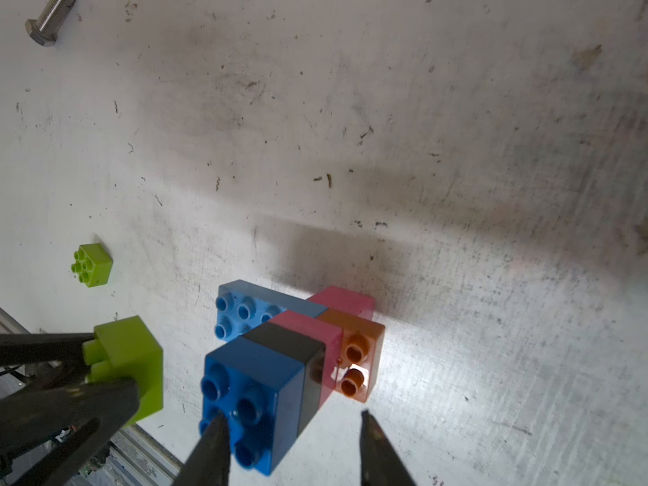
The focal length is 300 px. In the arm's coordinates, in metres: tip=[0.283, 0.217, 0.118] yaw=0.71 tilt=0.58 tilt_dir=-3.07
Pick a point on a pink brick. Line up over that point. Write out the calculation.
Pink brick: pixel (342, 300)
Where the gripper would land: (348, 365)
Offset right in the image ≈ -0.018 m
Offset up in the image ≈ 0.018 m
Image right, in the arm's axes = (cos(yaw), sin(yaw)) = (cos(0.71), sin(0.71)) = (0.758, 0.652)
Image up, in the arm's axes = (-sin(yaw), cos(yaw)) = (-0.652, 0.758)
Move = offset right × image right + offset up × image up = -0.018 × (0.758, 0.652) + 0.018 × (-0.652, 0.758) = (-0.025, 0.002) m
Goal = tip + move = (0.283, 0.217) + (-0.025, 0.002) = (0.258, 0.219) m
Distance to move = √((-0.025)² + 0.002²) = 0.025 m
Lined up before moving (within 0.02 m)? 0.025 ≥ 0.02, so no
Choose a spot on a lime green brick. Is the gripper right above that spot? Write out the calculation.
Lime green brick: pixel (91, 268)
Where the gripper would land: (348, 365)
Offset right in the image ≈ -0.285 m
Offset up in the image ≈ 0.015 m
Image right, in the arm's axes = (cos(yaw), sin(yaw)) = (cos(0.71), sin(0.71)) = (0.758, 0.652)
Image up, in the arm's axes = (-sin(yaw), cos(yaw)) = (-0.652, 0.758)
Move = offset right × image right + offset up × image up = -0.285 × (0.758, 0.652) + 0.015 × (-0.652, 0.758) = (-0.226, -0.174) m
Goal = tip + move = (0.283, 0.217) + (-0.226, -0.174) = (0.057, 0.043) m
Distance to move = √((-0.226)² + (-0.174)²) = 0.285 m
Lined up (within 0.02 m)? 0.285 ≥ 0.02, so no
